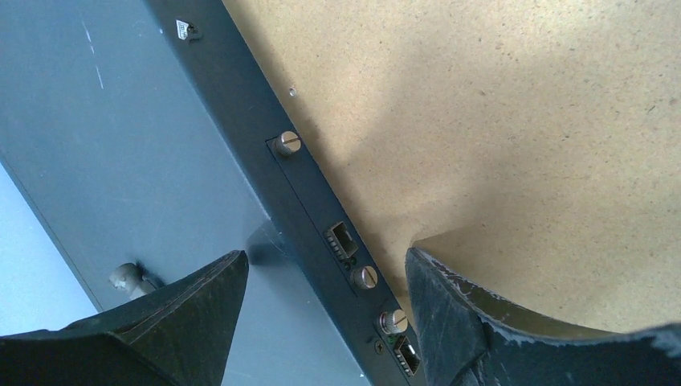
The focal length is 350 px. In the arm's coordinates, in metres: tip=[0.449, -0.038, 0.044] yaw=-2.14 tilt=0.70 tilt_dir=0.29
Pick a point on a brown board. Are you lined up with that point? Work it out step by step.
Brown board: at (498, 121)
Going straight down, the gripper lands at: (327, 254)
Gap right in the picture ~ 0.055 m
Gap up in the picture ~ 0.059 m
Picture right, in the arm's axes = (cos(yaw), sin(yaw)) = (cos(-2.14), sin(-2.14)) = (-0.539, -0.842)
Picture up, in the arm's axes = (-sin(yaw), cos(yaw)) = (0.842, -0.539)
Move = gap right * picture right + gap up * picture up = 0.055 * (-0.539, -0.842) + 0.059 * (0.842, -0.539) = (0.020, -0.078) m
Goal = tip + move = (0.449, -0.038) + (0.020, -0.078) = (0.469, -0.116) m
Length of the move = sqrt(0.020**2 + (-0.078)**2) = 0.081 m
Lined up (within 0.02 m)? 0.081 >= 0.02, so no
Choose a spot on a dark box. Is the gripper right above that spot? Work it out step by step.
Dark box: at (321, 217)
Going straight down, the gripper lands at: (327, 254)
Gap right in the picture ~ -0.008 m
Gap up in the picture ~ 0.013 m
Picture right, in the arm's axes = (cos(yaw), sin(yaw)) = (cos(-2.14), sin(-2.14)) = (-0.539, -0.842)
Picture up, in the arm's axes = (-sin(yaw), cos(yaw)) = (0.842, -0.539)
Move = gap right * picture right + gap up * picture up = -0.008 * (-0.539, -0.842) + 0.013 * (0.842, -0.539) = (0.015, 0.000) m
Goal = tip + move = (0.449, -0.038) + (0.015, 0.000) = (0.464, -0.038) m
Length of the move = sqrt(0.015**2 + 0.000**2) = 0.015 m
Lined up (within 0.02 m)? 0.015 < 0.02, so yes
